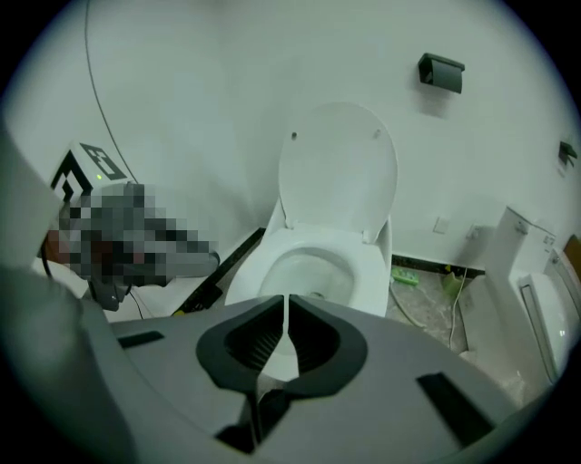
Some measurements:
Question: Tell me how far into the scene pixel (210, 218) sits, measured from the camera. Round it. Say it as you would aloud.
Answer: Seventy-five centimetres

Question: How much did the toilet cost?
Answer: Can't tell from the photo.

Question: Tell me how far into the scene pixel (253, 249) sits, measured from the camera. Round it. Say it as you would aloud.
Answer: One hundred ten centimetres

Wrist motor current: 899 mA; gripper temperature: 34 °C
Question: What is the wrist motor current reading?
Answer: 899 mA

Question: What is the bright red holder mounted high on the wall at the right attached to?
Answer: The holder is black or dark grey, not bright red, and it is attached to the white wall.

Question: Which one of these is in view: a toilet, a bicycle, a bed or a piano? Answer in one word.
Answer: Toilet

